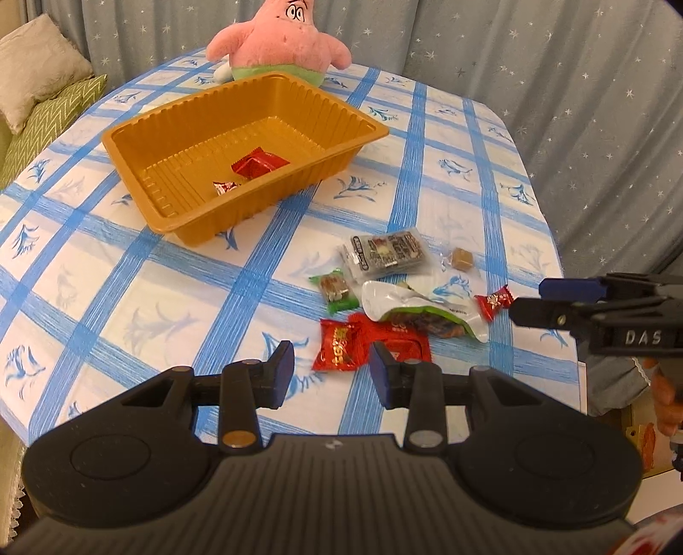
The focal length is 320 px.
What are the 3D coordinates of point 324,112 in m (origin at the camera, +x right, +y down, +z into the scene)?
(-0.011, -0.203, 0.375)

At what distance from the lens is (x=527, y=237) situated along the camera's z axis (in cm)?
36.5

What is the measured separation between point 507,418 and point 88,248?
0.356 metres

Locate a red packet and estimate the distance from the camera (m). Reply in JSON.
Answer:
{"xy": [258, 164], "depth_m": 0.317}

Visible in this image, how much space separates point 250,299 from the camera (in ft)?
0.845

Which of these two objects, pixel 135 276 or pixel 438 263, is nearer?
pixel 135 276

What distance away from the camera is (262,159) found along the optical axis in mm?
318

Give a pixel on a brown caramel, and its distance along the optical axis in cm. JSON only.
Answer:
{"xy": [461, 259], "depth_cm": 30.4}

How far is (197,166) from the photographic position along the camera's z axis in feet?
1.138

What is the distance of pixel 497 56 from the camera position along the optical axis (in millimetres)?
575

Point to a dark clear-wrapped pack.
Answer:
(386, 252)

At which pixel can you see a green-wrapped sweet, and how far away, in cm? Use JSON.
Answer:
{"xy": [335, 288], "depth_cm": 25.9}

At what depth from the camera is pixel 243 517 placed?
3.8cm

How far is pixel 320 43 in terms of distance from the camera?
42.0cm

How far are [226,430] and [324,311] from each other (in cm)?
20.0

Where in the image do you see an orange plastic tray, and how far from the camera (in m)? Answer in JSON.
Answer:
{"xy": [127, 141], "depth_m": 0.297}

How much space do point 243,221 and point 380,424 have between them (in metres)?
0.224

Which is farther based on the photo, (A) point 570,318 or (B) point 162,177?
(B) point 162,177

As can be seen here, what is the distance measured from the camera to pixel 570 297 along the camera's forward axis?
19.2cm

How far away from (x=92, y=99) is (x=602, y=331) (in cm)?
123.3

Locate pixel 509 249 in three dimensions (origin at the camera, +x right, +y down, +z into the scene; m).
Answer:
(0.212, -0.025, 0.343)

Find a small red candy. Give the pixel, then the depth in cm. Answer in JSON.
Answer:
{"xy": [495, 301], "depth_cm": 27.2}

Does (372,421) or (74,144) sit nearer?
(372,421)
